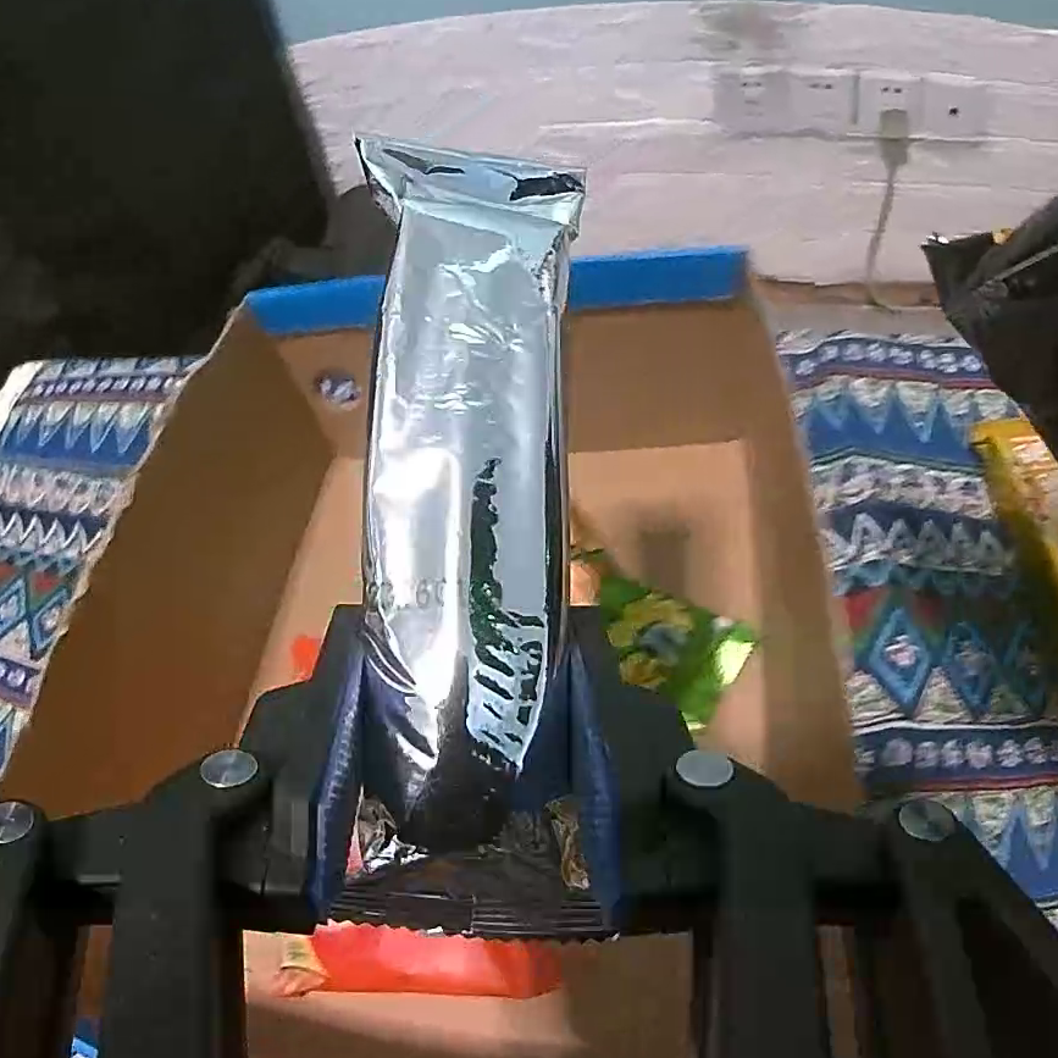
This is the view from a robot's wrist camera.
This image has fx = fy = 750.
Choose right or left: which side of the long silver foil snack pack is the cardboard box at (236, 538) on in the image?
a) left
b) right
-> a) left
For grasp planning: is the width of the long silver foil snack pack more than 0.01 m?
a) Yes
b) No
-> a) Yes
Relative to the cardboard box at (236, 538), is the long silver foil snack pack closer to or farther from the camera?
a) farther
b) closer
-> b) closer
